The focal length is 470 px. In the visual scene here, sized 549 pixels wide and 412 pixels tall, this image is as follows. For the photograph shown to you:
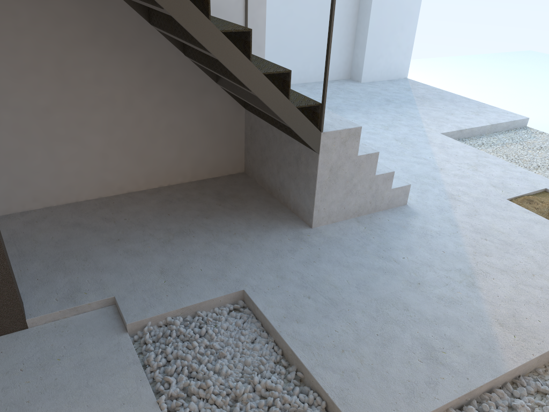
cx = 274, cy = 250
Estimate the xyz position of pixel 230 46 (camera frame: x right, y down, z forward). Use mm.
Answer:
(-238, -1096, 2547)

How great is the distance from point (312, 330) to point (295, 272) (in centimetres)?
55

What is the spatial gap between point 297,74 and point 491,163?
3540 millimetres

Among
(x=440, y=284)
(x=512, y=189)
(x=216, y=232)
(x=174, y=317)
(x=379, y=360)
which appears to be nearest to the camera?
(x=379, y=360)

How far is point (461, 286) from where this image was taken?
2981mm

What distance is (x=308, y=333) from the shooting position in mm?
2554

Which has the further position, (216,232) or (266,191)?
(266,191)

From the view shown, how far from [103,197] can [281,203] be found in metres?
1.43

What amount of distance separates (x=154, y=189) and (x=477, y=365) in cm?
279

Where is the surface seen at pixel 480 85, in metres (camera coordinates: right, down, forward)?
(4.77, -3.83, 10.98)

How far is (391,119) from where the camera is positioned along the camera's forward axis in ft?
19.3

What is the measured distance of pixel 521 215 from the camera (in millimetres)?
3840

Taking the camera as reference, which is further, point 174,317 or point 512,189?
point 512,189

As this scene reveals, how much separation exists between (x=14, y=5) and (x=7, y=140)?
0.86 metres

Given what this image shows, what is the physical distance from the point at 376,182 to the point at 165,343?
6.60 feet

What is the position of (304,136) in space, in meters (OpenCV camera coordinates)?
(0.20, -0.74, 3.08)

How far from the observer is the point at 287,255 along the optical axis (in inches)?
126

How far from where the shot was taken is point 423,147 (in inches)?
200

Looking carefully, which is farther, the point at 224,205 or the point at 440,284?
the point at 224,205

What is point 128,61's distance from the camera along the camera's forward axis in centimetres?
340

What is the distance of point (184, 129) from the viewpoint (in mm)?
3862

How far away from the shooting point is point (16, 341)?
2501 millimetres

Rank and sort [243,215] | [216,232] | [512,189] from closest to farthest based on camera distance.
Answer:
1. [216,232]
2. [243,215]
3. [512,189]
